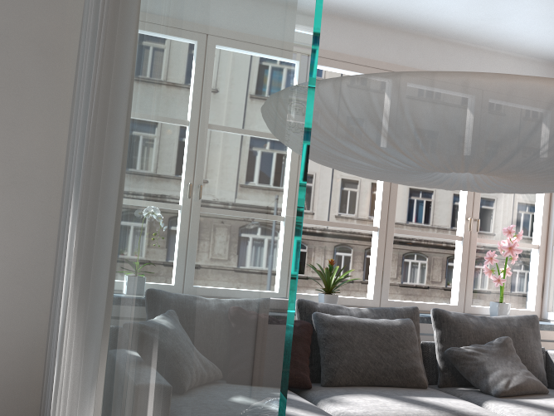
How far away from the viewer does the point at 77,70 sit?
3.33 m

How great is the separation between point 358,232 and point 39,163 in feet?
169

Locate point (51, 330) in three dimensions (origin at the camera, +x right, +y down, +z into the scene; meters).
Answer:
(-0.90, 0.49, 2.94)

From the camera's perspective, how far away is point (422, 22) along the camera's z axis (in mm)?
4996

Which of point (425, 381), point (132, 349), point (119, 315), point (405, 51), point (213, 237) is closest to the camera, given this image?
point (213, 237)

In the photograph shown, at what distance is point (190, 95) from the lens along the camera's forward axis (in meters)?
1.44

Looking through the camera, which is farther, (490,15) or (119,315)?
(490,15)

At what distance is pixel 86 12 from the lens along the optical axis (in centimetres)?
300

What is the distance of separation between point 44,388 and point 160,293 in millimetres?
1665

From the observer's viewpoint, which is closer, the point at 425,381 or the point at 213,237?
the point at 213,237

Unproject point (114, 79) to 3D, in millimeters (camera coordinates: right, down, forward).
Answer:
(-397, -315, 1839)

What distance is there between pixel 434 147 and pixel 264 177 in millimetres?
1299

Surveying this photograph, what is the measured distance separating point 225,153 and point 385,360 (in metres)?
3.18

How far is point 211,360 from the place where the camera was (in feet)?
3.53

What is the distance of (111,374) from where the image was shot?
211 centimetres

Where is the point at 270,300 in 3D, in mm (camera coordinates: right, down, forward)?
(-7, 109, 855)

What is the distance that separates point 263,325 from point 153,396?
0.70 meters

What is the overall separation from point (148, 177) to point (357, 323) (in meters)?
2.58

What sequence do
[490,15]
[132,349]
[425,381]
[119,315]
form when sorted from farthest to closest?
[490,15] > [425,381] > [119,315] > [132,349]

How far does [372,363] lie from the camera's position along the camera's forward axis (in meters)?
4.06

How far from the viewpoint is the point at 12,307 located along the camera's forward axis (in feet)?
11.1

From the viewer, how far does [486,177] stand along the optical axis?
2.66 meters

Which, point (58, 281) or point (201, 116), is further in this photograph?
point (58, 281)
